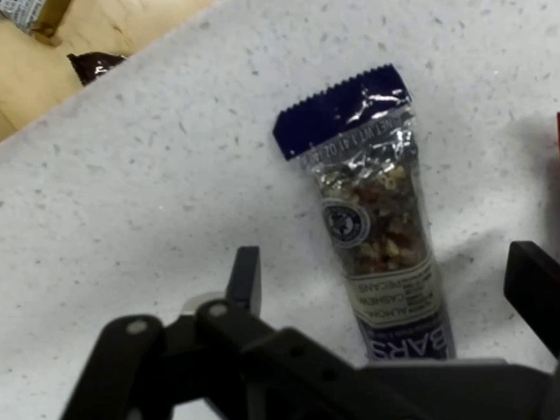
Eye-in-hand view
What is the distance between the camera and pixel (307, 94), in centimetres? ~15.5 cm
Depth estimate for pixel (280, 390), please. (Unit: centimetres) ~8.8 cm
What depth would a depth sensor at the camera report for pixel (75, 311), in centimetres? ~19.9 cm
From where this photo was taken, how far away is pixel (444, 180), in centimetres? ~16.6 cm
From the camera, how far is pixel (197, 165), in centimetres? ~16.8 cm
Work out whether pixel (250, 336) or pixel (239, 93) is the more distant one. pixel (239, 93)
